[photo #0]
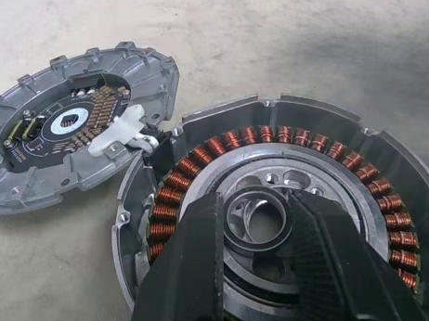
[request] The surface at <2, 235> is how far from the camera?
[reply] Estimated at 123 millimeters.
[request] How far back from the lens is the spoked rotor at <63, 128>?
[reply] The depth is 136 millimeters.
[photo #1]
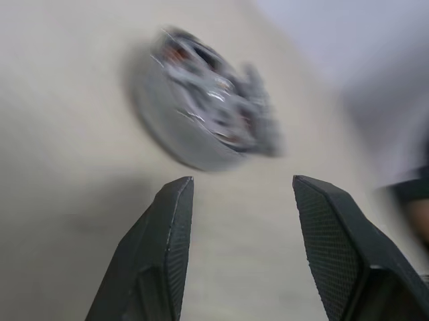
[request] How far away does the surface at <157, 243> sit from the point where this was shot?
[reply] Looks like 63 millimeters.
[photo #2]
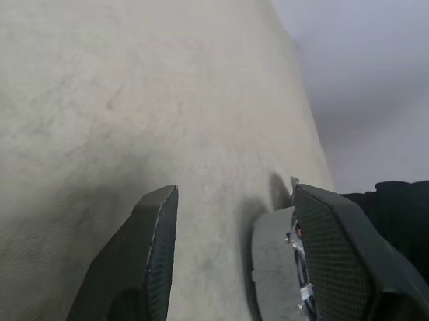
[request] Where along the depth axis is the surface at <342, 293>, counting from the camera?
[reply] Roughly 69 millimeters from the viewpoint.
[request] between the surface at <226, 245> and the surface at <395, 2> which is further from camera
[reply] The surface at <395, 2>, by depth.
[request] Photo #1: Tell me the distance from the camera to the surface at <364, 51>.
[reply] 886 millimeters, roughly.
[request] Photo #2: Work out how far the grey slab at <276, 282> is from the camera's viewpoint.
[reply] Around 158 millimeters.
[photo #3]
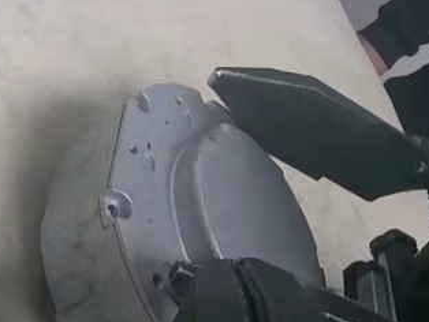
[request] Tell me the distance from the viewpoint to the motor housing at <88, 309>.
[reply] 103 millimeters from the camera.
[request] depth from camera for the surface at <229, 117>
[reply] The surface at <229, 117> sits about 165 millimeters away.
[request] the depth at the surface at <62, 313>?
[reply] I'd say 107 millimeters.
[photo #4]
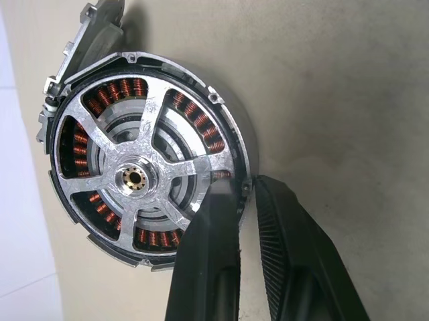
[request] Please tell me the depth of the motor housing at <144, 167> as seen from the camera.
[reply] I'd say 105 millimeters.
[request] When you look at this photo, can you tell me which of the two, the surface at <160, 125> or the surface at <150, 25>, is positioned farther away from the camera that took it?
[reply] I think the surface at <150, 25>.
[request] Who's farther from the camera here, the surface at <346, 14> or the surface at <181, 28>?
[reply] the surface at <181, 28>
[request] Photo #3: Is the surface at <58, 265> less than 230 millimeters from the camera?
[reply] Yes.
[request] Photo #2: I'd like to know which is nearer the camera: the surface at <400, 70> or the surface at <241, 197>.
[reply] It's the surface at <241, 197>.
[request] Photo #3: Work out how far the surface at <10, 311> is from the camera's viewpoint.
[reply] Around 112 millimeters.
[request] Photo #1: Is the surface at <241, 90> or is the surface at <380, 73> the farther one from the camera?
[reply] The surface at <380, 73>.
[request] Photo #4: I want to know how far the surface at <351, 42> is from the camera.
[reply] About 85 millimeters.
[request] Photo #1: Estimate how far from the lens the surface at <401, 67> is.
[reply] Roughly 901 millimeters from the viewpoint.
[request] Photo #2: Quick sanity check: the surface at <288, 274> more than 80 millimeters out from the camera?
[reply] Yes.
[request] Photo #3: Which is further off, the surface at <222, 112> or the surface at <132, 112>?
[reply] The surface at <222, 112> is deeper.
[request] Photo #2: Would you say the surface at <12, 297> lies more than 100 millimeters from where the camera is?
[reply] No.
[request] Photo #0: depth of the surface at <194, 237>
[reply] The surface at <194, 237> sits about 76 millimeters away.
